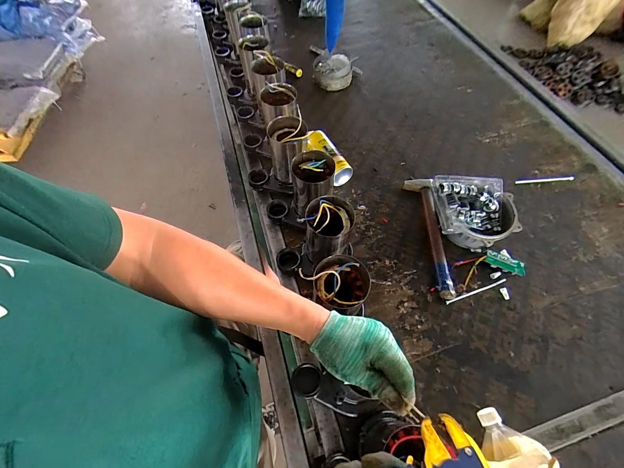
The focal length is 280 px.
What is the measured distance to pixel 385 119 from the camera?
890mm

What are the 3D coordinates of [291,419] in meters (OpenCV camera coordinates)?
(-0.037, 0.329, 0.498)

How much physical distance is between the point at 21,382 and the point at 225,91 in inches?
38.24

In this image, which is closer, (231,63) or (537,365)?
(537,365)

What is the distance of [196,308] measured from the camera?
1.126 feet

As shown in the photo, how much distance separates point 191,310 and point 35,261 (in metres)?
0.17

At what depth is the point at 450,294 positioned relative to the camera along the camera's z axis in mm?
589

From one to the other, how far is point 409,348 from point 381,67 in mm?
961

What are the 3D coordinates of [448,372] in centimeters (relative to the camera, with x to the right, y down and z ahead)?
(25.9, 26.3, 53.3)

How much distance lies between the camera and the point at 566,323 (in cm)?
57.7

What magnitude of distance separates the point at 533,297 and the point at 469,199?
0.25m

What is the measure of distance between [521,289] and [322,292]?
1.538 ft

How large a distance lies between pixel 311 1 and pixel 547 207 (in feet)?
4.16

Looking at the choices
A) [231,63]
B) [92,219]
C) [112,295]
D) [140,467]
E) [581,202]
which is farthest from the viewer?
[231,63]

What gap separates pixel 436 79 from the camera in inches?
41.12

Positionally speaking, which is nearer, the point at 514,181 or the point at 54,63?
the point at 514,181

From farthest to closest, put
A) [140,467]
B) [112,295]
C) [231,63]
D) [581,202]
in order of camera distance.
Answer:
1. [231,63]
2. [581,202]
3. [112,295]
4. [140,467]

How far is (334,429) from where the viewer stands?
0.48 meters

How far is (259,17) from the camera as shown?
844mm

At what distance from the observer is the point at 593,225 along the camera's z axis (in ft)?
2.27

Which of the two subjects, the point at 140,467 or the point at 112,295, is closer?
the point at 140,467

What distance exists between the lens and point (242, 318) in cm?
35.4

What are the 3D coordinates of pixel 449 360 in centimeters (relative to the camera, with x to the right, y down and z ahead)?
(26.7, 24.5, 54.2)
